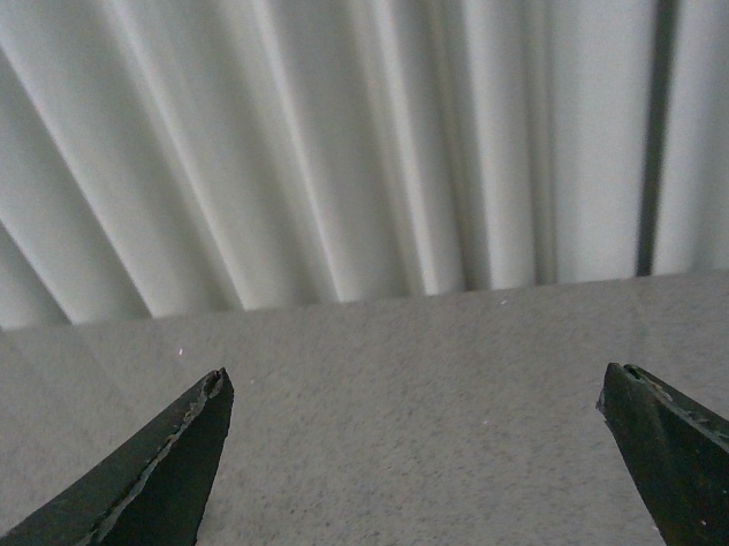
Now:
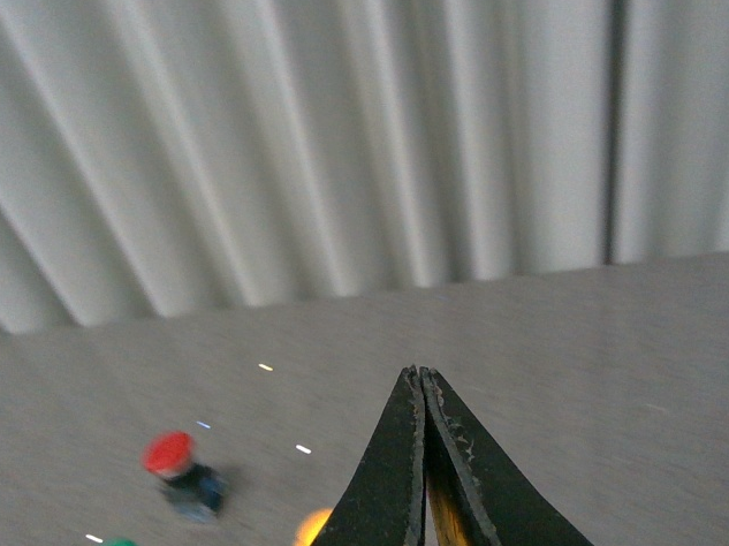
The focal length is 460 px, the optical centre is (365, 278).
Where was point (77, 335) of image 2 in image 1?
[68, 335]
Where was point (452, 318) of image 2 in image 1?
[460, 333]
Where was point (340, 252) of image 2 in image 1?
[340, 255]
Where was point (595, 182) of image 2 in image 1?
[631, 182]
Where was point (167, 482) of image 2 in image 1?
hidden
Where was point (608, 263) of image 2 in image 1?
[643, 274]
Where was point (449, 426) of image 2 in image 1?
on the gripper
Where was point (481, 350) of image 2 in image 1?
[491, 373]
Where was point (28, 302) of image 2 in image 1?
[20, 298]
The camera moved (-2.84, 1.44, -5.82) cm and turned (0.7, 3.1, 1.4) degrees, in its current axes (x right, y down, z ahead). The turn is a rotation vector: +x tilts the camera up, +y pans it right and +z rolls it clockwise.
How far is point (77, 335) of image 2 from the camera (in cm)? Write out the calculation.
Same point in image 1: (68, 335)
Lens distortion: small
Corrected for the turn = (68, 335) rotated by (-0.7, -3.1, -1.4) degrees = (33, 351)
Parallax in x = 33 - 77 = -44 px
Pixels from centre = 33 - 365 = -332 px
Depth = (focal length * move right - pixels from centre * move ahead) / parallax = (460 * (-2.84) - (-332) * (-5.82)) / (-44) = (-1306.4 - 1932.24) / (-44) = -3238.64 / (-44) = 73.6 cm
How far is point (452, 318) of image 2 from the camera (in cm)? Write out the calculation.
Same point in image 1: (460, 333)
Lens distortion: small
Corrected for the turn = (460, 333) rotated by (-0.7, -3.1, -1.4) degrees = (436, 336)
Parallax in y = 336 - 318 = 18 px
Pixels from centre = 336 - 278 = 58 px
Depth = (focal length * move down - pixels from centre * move ahead) / parallax = (460 * 1.44 - 58 * (-5.82)) / 18 = (662.4 - (-337.56)) / 18 = 999.96 / 18 = 55.6 cm
